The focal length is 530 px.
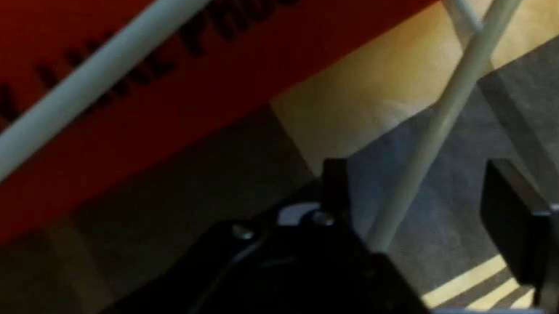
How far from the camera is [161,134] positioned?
13.5 cm

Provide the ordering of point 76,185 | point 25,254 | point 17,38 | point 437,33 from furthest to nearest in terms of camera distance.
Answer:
1. point 437,33
2. point 25,254
3. point 76,185
4. point 17,38

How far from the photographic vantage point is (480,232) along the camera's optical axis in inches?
7.71

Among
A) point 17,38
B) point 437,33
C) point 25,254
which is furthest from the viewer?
point 437,33

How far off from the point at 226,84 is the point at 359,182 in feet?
0.245

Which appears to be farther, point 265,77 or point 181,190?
point 181,190

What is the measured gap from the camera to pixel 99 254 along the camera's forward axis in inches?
6.84

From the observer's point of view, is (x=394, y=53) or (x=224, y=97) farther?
(x=394, y=53)

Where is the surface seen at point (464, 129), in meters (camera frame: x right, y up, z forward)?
(0.069, 0.010, 0.195)

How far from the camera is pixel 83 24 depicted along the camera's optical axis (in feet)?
0.386

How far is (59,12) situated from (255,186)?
0.085m

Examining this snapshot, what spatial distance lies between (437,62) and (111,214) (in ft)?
0.409

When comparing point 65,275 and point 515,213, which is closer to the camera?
point 515,213

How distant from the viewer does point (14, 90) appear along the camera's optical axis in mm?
117

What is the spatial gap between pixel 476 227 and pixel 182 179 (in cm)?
10.8

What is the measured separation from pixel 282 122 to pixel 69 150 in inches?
2.91

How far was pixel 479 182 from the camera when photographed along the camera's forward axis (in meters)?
0.196

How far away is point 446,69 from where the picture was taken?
193 millimetres

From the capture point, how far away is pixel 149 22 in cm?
10.7

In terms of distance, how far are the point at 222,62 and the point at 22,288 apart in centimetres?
9.9

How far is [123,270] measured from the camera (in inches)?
6.88

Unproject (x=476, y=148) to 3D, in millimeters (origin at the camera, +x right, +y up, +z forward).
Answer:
(74, 3, 195)

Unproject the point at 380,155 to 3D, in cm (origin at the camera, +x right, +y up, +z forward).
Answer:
(3.6, 0.0, 18.9)
